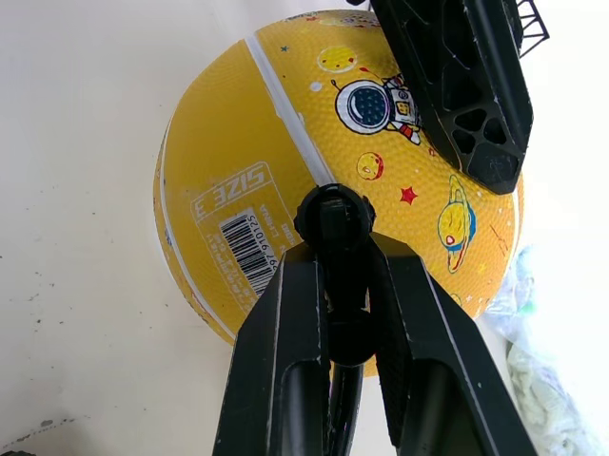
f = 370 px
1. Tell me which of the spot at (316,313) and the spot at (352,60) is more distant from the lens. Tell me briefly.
That's the spot at (352,60).
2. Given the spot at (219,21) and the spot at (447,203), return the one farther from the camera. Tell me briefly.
The spot at (219,21) is further.
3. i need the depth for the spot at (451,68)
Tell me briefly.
Depth: 0.096 m.
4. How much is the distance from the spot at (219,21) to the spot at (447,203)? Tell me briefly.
I'd say 0.253 m.
